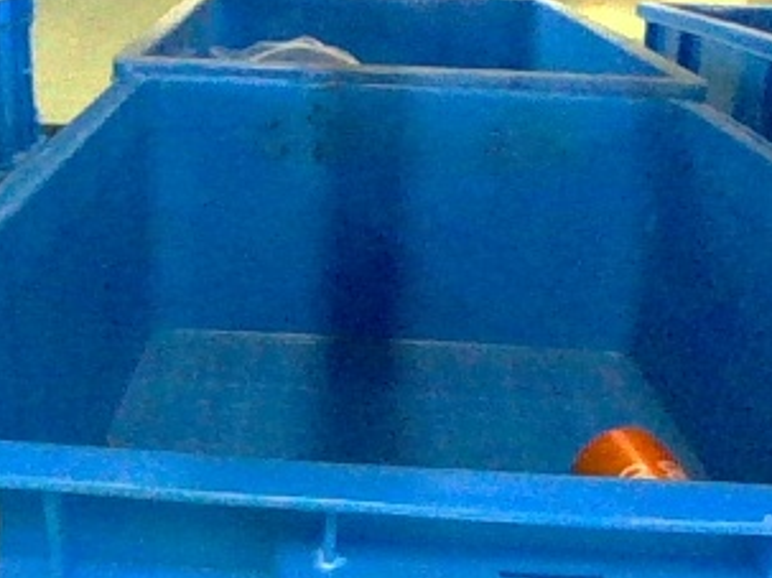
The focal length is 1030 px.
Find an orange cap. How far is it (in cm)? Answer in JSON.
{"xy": [625, 454], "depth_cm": 40.8}
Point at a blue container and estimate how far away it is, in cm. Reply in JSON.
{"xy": [273, 352], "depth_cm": 59.1}
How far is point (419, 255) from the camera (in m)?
0.599
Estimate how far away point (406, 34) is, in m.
0.993
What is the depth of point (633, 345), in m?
0.599
